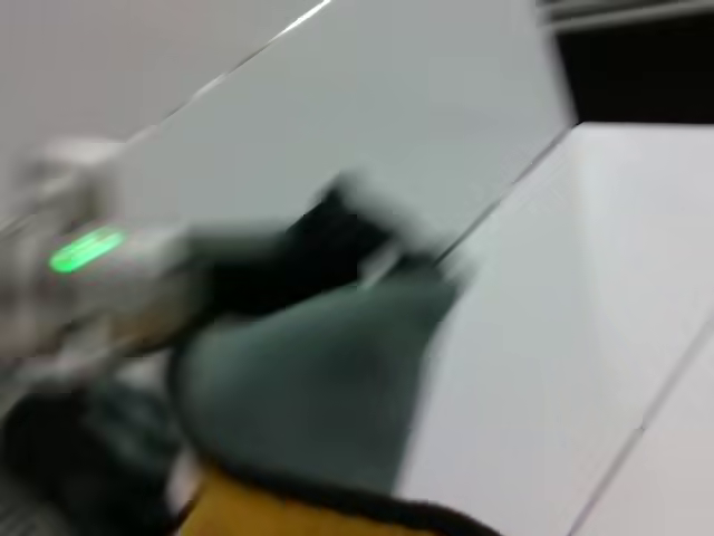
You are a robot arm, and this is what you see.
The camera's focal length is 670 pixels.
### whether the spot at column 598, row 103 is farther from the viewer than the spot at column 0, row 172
Yes.

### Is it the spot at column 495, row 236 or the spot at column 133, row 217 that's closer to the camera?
The spot at column 133, row 217.

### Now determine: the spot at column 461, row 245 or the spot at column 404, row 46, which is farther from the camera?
The spot at column 461, row 245.

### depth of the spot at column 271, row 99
29.9 inches.

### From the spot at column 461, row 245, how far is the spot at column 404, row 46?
11.8 inches.

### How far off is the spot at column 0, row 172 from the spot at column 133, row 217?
5.0 inches.

